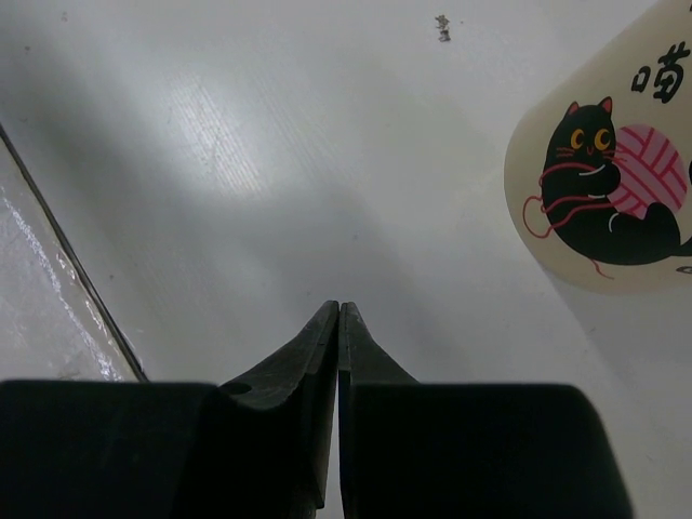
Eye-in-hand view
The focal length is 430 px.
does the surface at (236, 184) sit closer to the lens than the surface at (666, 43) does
Nope.

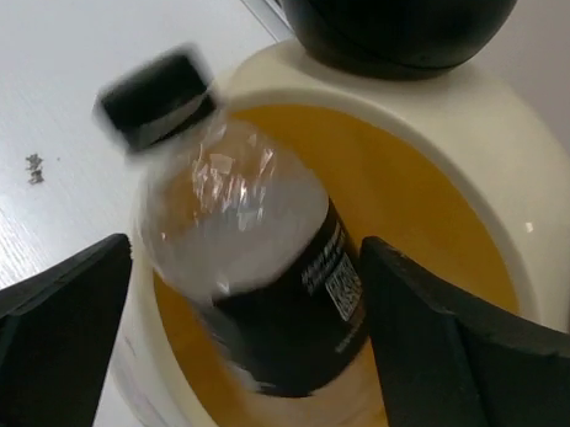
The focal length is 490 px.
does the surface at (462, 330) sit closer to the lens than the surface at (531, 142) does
Yep.

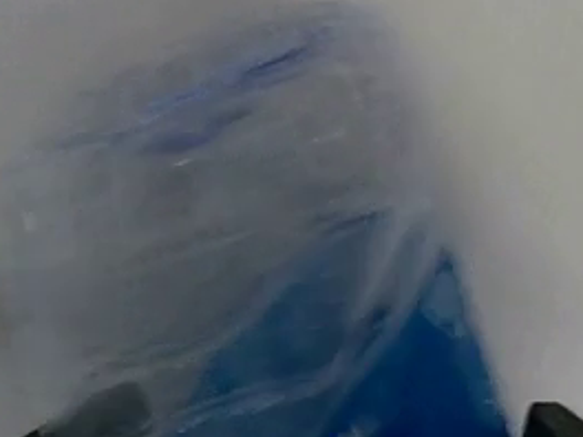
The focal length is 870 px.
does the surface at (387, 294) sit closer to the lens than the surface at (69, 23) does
Yep.

